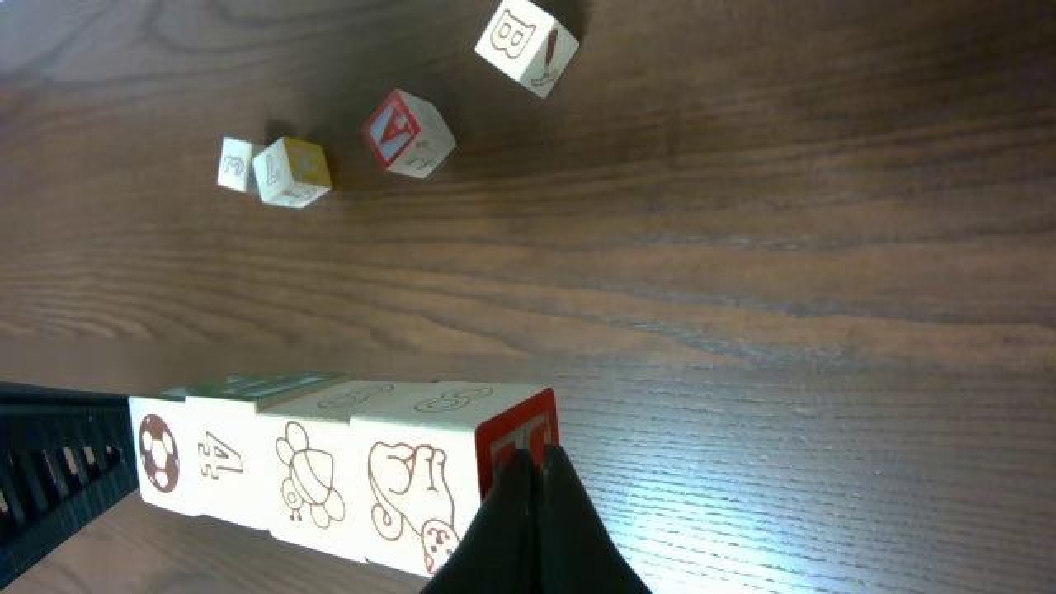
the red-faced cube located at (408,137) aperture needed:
3.9cm
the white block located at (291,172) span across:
4.1cm
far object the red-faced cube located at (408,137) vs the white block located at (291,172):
the white block
